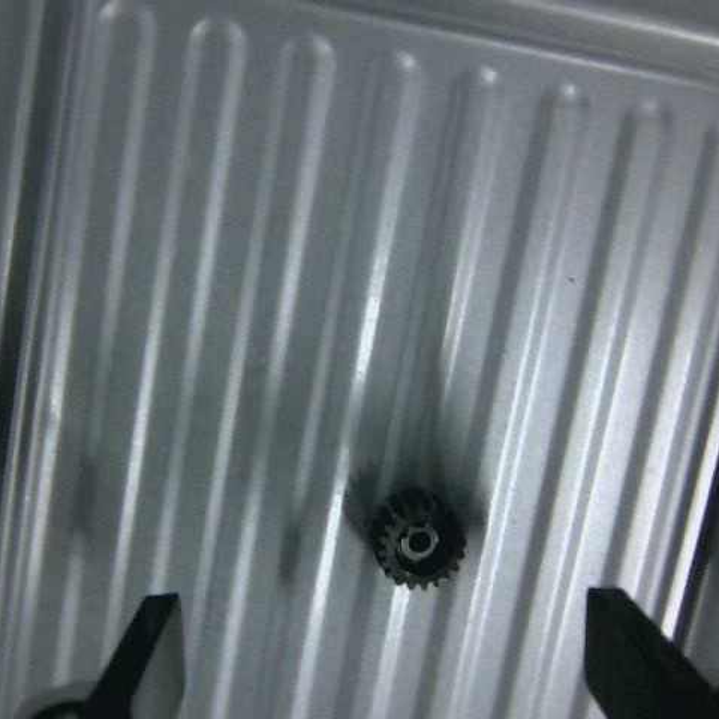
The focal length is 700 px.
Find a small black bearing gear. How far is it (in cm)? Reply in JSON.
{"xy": [417, 532], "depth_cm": 16.6}
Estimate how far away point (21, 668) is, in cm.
17.4
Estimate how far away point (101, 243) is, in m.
0.162
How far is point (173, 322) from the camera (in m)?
0.165
